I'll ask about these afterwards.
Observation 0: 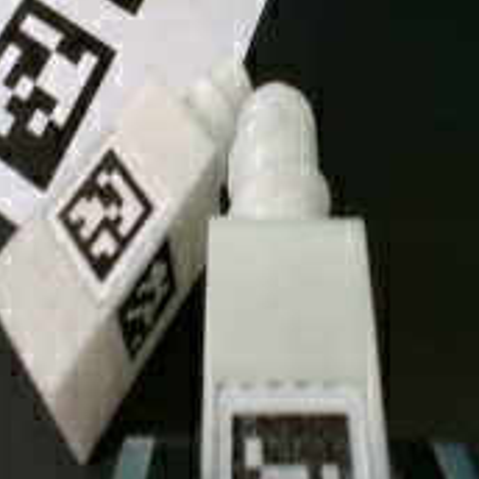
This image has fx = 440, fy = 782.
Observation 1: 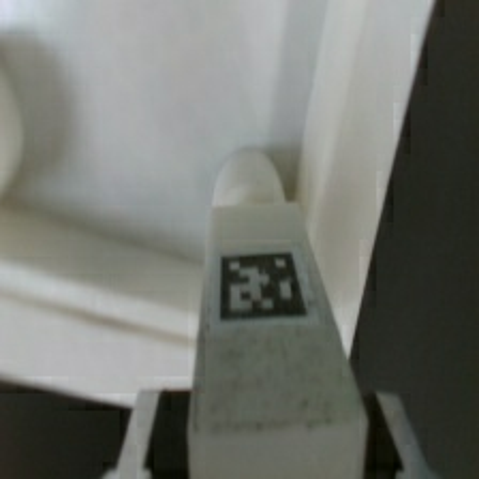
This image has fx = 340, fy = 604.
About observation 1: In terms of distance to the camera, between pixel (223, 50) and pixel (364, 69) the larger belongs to pixel (223, 50).
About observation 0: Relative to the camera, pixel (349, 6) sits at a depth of 0.202 m.
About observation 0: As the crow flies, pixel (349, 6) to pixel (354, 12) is 0.003 m.
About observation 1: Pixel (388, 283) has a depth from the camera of 0.164 m.
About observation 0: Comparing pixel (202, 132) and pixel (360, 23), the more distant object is pixel (360, 23).
